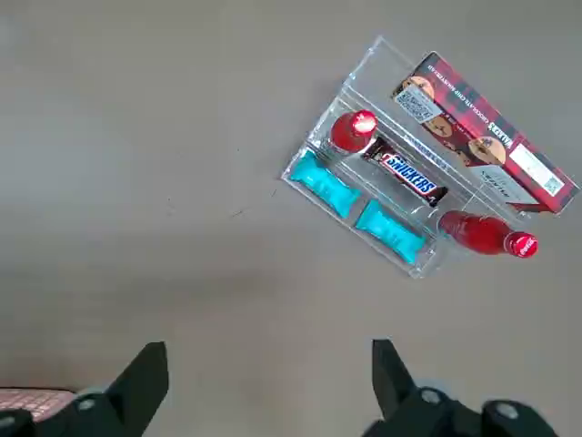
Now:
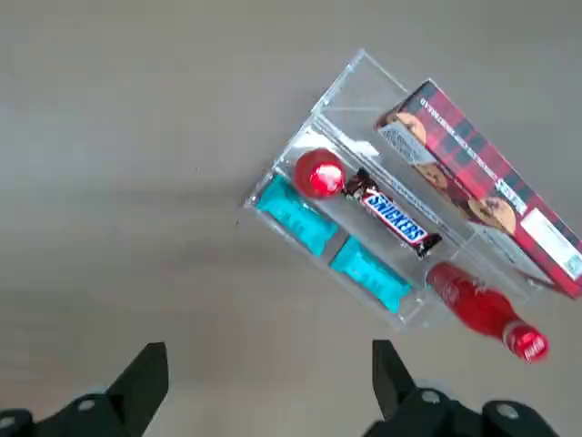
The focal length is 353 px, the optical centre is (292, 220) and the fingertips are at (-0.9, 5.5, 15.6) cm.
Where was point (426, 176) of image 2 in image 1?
[433, 130]
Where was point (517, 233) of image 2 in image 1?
[507, 163]
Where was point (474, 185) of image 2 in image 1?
[472, 127]
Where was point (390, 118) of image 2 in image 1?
[405, 83]
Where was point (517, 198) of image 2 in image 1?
[505, 136]
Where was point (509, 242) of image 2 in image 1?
[502, 173]
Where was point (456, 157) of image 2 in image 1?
[458, 106]
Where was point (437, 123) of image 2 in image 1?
[442, 82]
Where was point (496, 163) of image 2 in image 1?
[488, 110]
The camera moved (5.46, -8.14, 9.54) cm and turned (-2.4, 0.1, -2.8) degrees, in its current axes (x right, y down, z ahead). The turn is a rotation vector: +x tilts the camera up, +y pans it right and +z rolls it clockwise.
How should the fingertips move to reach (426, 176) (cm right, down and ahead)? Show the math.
Match in image 1: (433, 130)
Lens distortion: small
Without the rotation = (433, 130) rotated by (2.4, -0.1, 2.8) degrees = (439, 121)
Disparity in y = 121 − 176 = -55 px
Pixels from centre = 121 − 220 = -99 px
Depth = (focal length × move down − pixels from centre × move ahead) / disparity = (353 × (-8.14) − (-99) × 9.54) / (-55) = (-2873.42 − (-944.46)) / (-55) = -1928.96 / (-55) = 35.1 cm
Right of the camera = (x − centre x) × depth / focal length = (426 − 292) × 35.1 / 353 = 13.3 cm
Down from the camera = (y − centre y) × depth / focal length = (176 − 220) × 35.1 / 353 = -4.4 cm
Offset = (right, down, depth) − fingertips = (13.3, -4.4, 35.1) − (-0.9, 5.5, 15.6) = (14.2, -9.9, 19.5) cm
Would the fingertips close on that exact spot? no
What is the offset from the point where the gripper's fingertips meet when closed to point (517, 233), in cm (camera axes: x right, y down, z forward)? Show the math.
Match in image 1: (507, 163)
Lens distortion: small
Without the rotation = (507, 163) rotated by (2.4, -0.1, 2.8) degrees = (511, 158)
Disparity in y = 158 − 233 = -75 px
Pixels from centre = 158 − 220 = -62 px
Depth = (focal length × move down − pixels from centre × move ahead) / disparity = (353 × (-8.14) − (-62) × 9.54) / (-75) = (-2873.42 − (-591.48)) / (-75) = -2281.94 / (-75) = 30.4 cm
Right of the camera ≈ 19.6 cm
Down from the camera ≈ 1.2 cm
Offset = (right, down, depth) − fingertips = (19.6, 1.2, 30.4) − (-0.9, 5.5, 15.6) = (20.5, -4.3, 14.8) cm
Would the fingertips close on that exact spot? no
